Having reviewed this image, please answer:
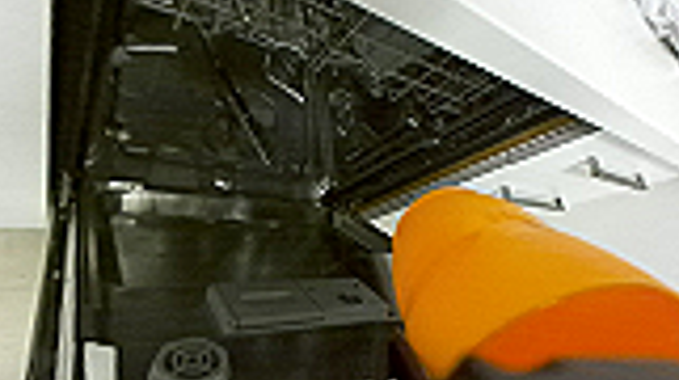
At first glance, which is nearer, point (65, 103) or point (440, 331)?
point (440, 331)

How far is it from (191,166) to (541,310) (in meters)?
0.849

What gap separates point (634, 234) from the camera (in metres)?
0.866

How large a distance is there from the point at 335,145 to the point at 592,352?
92.4 cm

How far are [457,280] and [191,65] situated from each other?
0.960 m

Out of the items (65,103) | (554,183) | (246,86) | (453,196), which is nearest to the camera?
(453,196)

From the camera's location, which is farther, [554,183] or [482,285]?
[554,183]

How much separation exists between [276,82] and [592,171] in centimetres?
78.7

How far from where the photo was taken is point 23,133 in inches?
16.14

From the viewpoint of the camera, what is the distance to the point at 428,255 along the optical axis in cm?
13.5

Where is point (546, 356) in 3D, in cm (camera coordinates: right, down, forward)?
(6.2, 5.0, 11.4)

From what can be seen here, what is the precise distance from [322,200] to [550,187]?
535 mm

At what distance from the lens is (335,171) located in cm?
100.3

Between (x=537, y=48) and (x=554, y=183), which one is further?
(x=554, y=183)

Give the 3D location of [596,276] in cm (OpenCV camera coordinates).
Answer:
(7.0, 2.4, 10.4)

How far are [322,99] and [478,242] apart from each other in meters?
0.988

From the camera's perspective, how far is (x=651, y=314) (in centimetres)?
11.0

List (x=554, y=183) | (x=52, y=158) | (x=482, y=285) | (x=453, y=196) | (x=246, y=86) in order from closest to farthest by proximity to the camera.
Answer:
(x=482, y=285)
(x=453, y=196)
(x=52, y=158)
(x=554, y=183)
(x=246, y=86)

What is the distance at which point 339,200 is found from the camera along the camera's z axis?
3.192 ft

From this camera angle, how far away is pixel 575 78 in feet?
1.166

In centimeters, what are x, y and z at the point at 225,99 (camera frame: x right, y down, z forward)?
(-28.3, -22.6, 95.4)

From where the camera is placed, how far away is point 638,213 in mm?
863

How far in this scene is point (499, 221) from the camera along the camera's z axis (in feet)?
0.434
